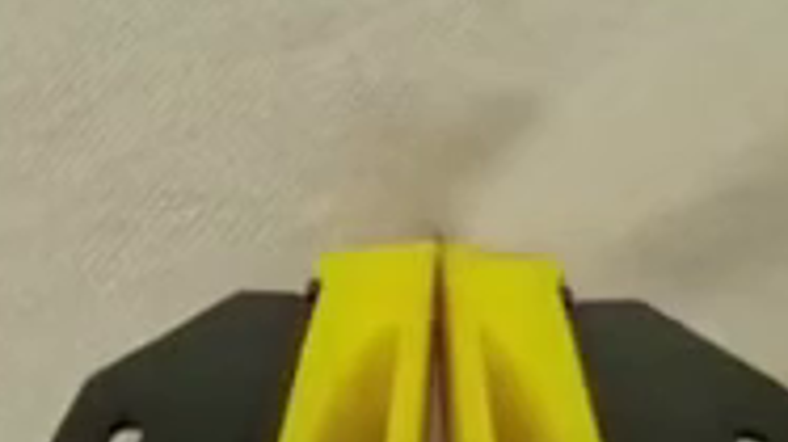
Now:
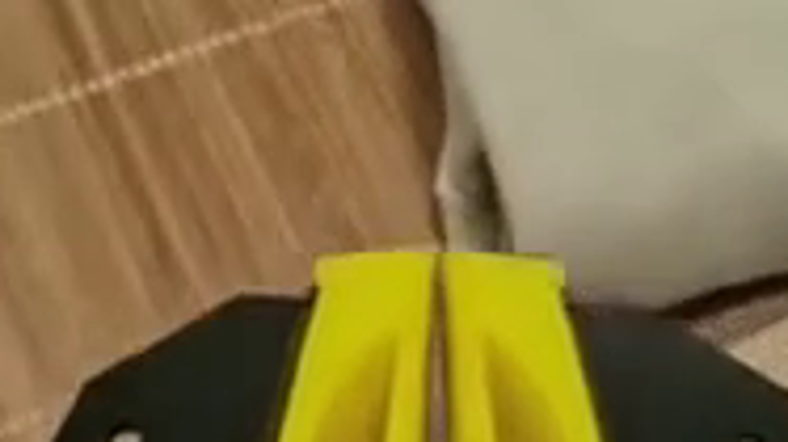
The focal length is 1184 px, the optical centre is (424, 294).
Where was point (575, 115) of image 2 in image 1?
out of view
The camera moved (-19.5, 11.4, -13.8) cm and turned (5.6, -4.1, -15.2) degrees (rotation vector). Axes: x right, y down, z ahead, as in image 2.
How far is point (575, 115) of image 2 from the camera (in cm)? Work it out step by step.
In image 1: out of view, so can't triangulate
Depth by eye ~ 26.7 cm
